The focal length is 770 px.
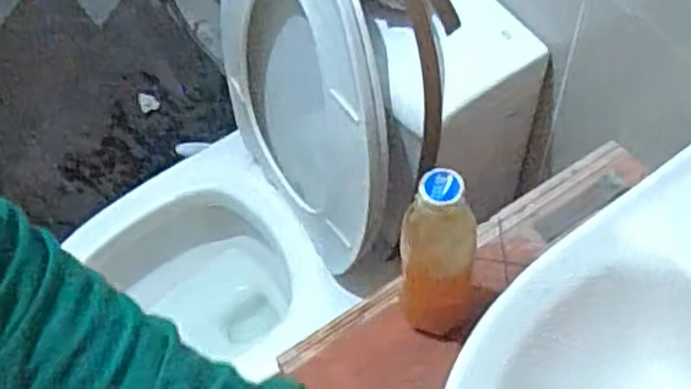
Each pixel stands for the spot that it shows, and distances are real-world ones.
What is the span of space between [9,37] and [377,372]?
833 mm

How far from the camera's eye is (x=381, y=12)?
2.562ft

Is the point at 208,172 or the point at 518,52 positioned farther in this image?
the point at 208,172

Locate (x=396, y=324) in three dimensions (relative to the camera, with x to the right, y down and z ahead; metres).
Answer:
(0.043, 0.111, 0.661)

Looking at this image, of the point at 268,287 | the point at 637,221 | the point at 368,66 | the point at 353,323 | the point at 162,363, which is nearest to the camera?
the point at 162,363

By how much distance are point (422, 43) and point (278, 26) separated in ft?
0.637

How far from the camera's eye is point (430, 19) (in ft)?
2.575

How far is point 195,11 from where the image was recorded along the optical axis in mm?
1674

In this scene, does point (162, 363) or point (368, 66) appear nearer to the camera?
point (162, 363)

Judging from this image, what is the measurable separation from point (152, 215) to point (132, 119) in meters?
0.286

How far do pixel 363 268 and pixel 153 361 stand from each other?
59.9 centimetres

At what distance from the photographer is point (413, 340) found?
65.7cm

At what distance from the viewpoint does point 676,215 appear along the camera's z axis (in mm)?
587

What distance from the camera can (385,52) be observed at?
0.825m

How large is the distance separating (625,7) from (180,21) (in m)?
1.117

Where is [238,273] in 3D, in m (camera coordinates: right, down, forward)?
(-0.183, 0.134, 1.319)

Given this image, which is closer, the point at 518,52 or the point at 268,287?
the point at 518,52

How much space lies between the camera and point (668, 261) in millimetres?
586

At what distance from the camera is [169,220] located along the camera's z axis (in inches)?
45.62

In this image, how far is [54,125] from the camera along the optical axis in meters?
1.252

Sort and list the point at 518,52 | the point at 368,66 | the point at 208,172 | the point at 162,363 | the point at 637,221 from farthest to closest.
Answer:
the point at 208,172
the point at 368,66
the point at 518,52
the point at 637,221
the point at 162,363

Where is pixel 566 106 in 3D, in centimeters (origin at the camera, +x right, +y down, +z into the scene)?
(24.1, -9.6, 84.3)

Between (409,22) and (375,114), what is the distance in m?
0.121
